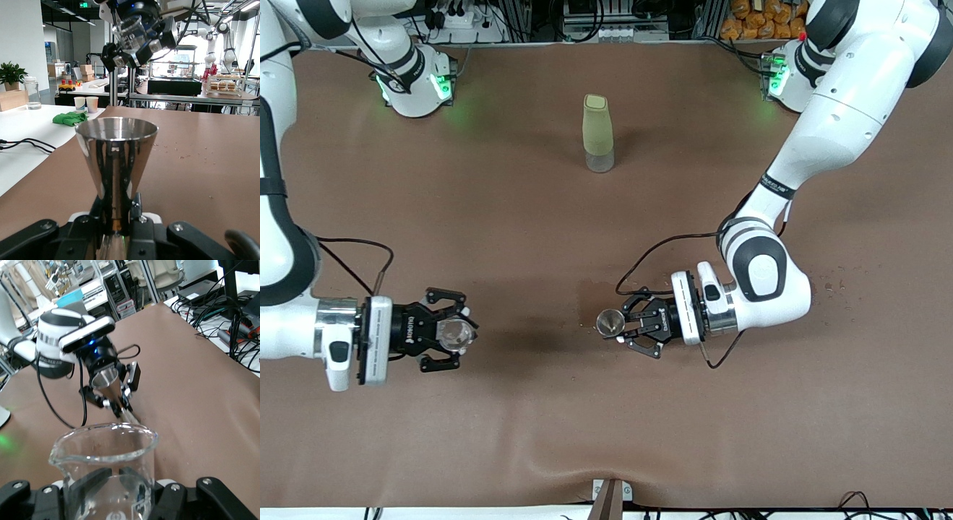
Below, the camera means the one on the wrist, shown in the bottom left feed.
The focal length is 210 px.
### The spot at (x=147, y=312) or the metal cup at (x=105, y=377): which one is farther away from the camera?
The spot at (x=147, y=312)

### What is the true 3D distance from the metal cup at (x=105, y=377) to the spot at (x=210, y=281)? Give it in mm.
Around 1152 mm

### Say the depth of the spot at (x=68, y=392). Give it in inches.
Around 37.5 in

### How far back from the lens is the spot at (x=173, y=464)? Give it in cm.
Around 46.8 cm

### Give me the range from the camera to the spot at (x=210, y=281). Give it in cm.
Around 116.6 cm

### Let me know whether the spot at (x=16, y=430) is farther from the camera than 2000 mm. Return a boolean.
False

